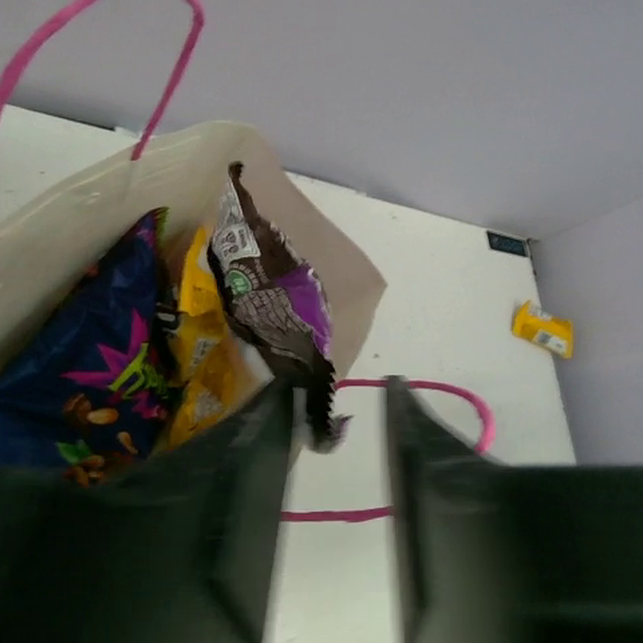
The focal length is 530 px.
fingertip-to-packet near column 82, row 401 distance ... 0.246m.
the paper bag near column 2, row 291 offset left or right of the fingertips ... Left by 0.160m.
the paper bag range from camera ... 0.242m.
